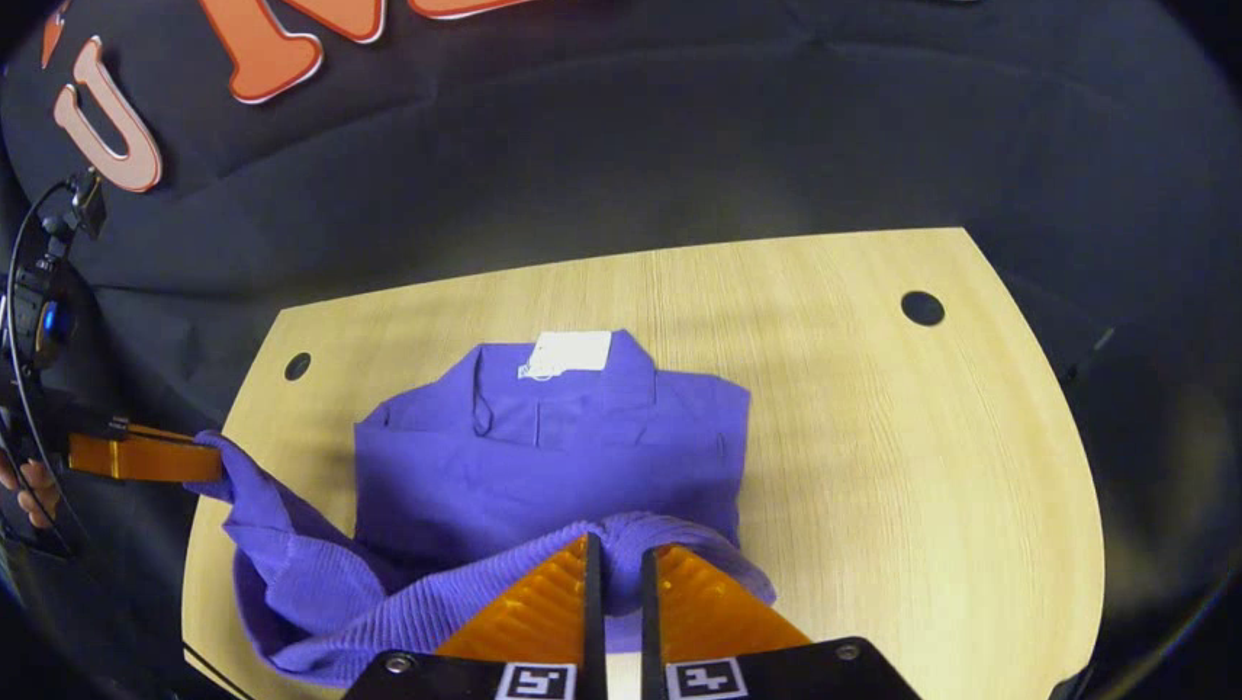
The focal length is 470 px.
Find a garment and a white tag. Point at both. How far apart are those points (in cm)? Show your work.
Garment: at (514, 464), depth: about 40.3 cm
White tag: at (572, 352), depth: about 48.7 cm
Difference in the image plane: about 12.3 cm
Depth difference = 48.7 - 40.3 = 8.4 cm
Total distance = sqrt(difference in the image plane^2 + depth difference^2) = sqrt(12.3^2 + 8.4^2) = 14.9 cm
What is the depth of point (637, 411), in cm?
43.1
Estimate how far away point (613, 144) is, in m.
0.39
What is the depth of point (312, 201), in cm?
43.7
